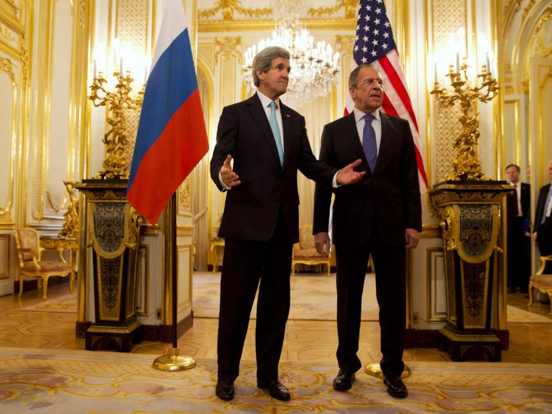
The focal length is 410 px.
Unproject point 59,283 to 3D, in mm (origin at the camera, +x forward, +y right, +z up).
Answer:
(6230, -3245, -1152)

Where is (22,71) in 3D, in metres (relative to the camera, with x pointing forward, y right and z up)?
(5.58, -3.40, 1.82)

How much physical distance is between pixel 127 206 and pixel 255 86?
1.37 meters

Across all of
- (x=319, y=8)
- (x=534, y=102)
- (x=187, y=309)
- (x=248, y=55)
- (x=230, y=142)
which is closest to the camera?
(x=230, y=142)

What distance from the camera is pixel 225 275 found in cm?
201

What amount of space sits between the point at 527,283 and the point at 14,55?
757 cm

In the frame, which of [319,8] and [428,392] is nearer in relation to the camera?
[428,392]

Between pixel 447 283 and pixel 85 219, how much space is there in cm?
270

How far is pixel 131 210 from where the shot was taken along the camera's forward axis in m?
2.94

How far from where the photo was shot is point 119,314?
290cm

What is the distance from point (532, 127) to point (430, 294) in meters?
3.70

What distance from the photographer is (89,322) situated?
10.4ft

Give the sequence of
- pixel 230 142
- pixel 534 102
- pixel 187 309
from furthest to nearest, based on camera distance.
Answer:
1. pixel 534 102
2. pixel 187 309
3. pixel 230 142

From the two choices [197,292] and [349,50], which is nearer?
[197,292]

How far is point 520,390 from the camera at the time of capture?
212 cm

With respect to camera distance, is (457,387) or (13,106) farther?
(13,106)

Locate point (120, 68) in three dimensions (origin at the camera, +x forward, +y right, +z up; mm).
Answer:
(3032, -1140, 1010)

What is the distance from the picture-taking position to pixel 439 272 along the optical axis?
9.95 feet

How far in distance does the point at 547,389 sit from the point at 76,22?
776 centimetres

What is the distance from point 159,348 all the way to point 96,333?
0.44m

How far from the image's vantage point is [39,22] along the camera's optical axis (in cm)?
592

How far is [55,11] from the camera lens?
6282mm

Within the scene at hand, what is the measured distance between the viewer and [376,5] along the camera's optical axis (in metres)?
2.96
